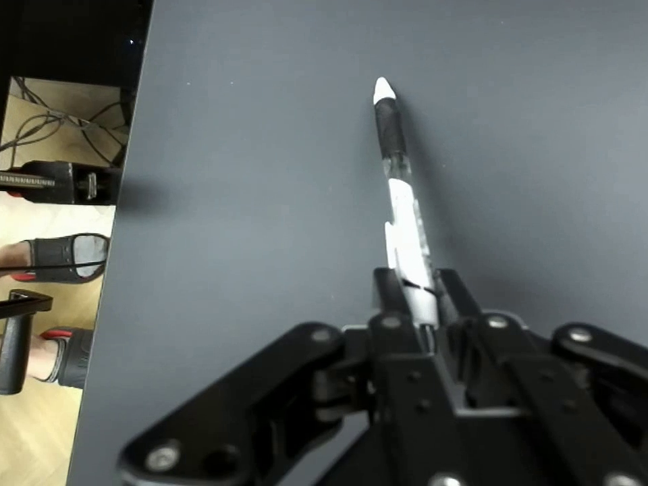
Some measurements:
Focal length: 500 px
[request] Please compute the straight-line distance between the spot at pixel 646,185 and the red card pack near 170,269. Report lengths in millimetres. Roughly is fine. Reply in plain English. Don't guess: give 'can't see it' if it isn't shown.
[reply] can't see it
